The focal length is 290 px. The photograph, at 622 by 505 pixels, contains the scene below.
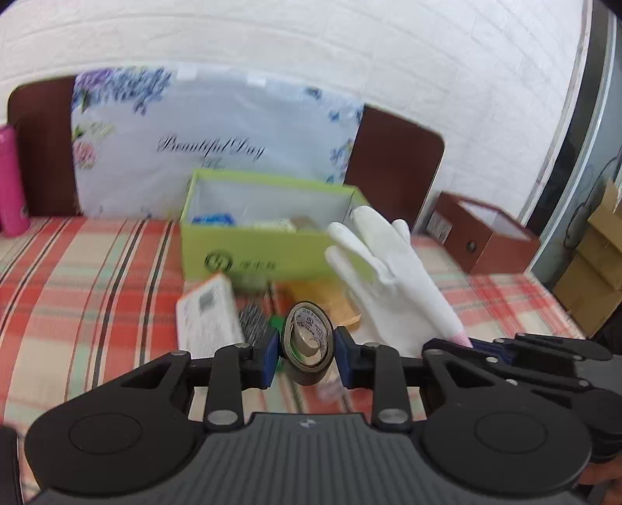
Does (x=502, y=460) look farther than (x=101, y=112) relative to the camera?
No

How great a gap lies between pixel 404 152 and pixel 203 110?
36.9 cm

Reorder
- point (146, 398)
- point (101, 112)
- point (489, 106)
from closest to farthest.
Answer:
point (146, 398) < point (101, 112) < point (489, 106)

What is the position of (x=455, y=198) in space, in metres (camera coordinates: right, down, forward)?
(0.362, -0.157, 0.626)

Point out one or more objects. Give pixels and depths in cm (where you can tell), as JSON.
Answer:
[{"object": "glove", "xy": [389, 272]}, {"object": "white booklet", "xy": [208, 315], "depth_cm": 27.0}, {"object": "brown box", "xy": [486, 237], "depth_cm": 48.5}, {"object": "floral cushion", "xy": [218, 140], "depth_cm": 40.5}, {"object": "open lime-green box", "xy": [268, 249], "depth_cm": 34.6}, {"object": "yellow packet", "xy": [331, 299], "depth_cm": 35.7}]

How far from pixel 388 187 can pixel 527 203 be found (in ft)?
1.969

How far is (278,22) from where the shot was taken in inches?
12.89

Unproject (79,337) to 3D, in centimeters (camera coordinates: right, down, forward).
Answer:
(-24.8, 8.1, 23.5)

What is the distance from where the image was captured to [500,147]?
578 mm

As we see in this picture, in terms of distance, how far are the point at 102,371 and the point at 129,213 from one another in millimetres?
306

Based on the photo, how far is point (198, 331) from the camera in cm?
26.4

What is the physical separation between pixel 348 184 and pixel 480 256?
0.303m

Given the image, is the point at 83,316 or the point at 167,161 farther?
the point at 167,161

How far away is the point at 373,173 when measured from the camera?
0.518 m

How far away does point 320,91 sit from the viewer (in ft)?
1.322

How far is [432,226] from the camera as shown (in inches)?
24.91

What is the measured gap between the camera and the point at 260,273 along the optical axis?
36.9cm

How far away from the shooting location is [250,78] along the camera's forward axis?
0.362 m
